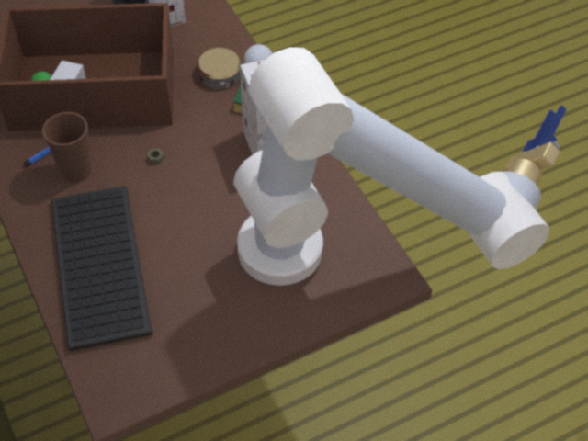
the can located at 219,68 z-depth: 1.81 m
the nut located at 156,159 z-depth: 1.70 m
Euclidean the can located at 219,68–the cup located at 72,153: 0.35 m
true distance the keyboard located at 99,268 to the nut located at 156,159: 0.25 m
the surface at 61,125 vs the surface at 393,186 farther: The surface at 61,125
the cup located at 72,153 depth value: 1.61 m
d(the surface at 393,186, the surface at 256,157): 0.22 m
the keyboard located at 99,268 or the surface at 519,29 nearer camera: The keyboard located at 99,268
